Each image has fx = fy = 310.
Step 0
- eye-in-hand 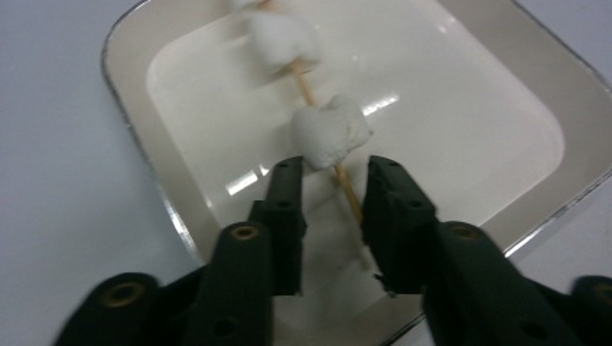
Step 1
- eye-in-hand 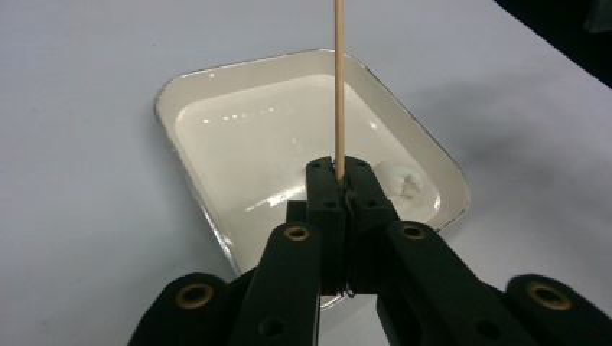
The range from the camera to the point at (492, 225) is 8 inches.
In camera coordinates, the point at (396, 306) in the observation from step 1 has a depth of 3 inches.
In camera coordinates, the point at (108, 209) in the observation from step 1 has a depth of 6 inches.
